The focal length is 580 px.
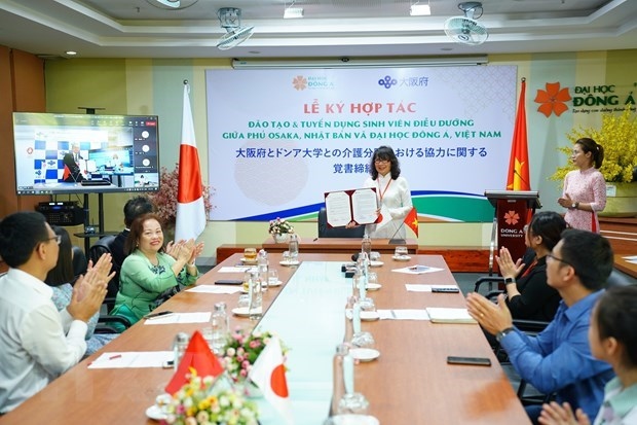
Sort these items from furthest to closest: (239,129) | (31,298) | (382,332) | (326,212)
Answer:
(239,129) → (326,212) → (382,332) → (31,298)

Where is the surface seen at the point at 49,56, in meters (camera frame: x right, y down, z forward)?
(-3.33, -1.93, 7.18)

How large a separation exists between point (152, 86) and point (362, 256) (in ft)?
16.1

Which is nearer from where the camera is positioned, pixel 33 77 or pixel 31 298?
pixel 31 298

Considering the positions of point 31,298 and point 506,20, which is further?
point 506,20

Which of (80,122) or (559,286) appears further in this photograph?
(80,122)

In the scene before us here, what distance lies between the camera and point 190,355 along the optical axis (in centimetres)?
155

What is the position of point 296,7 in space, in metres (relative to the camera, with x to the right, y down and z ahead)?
(-0.23, -2.11, 5.97)

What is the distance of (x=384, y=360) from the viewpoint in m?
2.11

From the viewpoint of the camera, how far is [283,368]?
154cm

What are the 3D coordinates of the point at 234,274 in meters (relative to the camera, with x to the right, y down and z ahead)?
(-0.55, 0.40, 3.79)

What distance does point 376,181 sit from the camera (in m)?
5.41

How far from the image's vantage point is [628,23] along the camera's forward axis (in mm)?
5895

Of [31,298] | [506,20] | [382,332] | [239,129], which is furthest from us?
[239,129]

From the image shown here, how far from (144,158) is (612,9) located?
5046mm

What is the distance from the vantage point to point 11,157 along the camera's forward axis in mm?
6562

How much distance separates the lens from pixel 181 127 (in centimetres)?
742

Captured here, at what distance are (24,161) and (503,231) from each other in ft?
16.5

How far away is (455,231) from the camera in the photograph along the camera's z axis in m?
7.30

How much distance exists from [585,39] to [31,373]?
6327 millimetres

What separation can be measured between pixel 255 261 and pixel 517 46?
4.37 meters

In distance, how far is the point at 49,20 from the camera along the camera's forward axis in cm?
561

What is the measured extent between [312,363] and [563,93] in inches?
242
